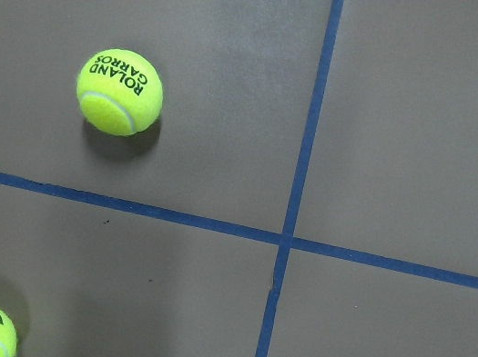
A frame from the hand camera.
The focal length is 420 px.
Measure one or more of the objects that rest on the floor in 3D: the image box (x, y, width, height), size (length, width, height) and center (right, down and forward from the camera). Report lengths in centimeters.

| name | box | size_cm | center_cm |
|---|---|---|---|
| yellow tennis ball | [76, 49, 87, 87] | [6.3, 6.0, 6.4] | [-9.3, -6.4, 34.8] |

